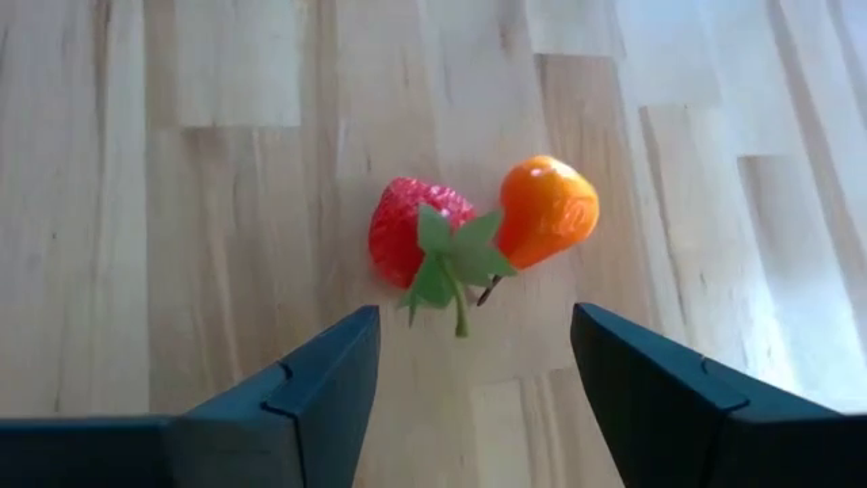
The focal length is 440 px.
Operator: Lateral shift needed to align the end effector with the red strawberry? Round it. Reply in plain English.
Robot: Seen from the wrist camera, the red strawberry is offset from the fingertips by 2 cm to the left.
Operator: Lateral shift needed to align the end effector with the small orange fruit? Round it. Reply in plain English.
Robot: Seen from the wrist camera, the small orange fruit is offset from the fingertips by 2 cm to the right.
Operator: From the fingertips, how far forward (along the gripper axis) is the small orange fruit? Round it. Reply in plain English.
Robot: The forward distance from the fingertips along the gripper's pointing direction to the small orange fruit is 3 cm.
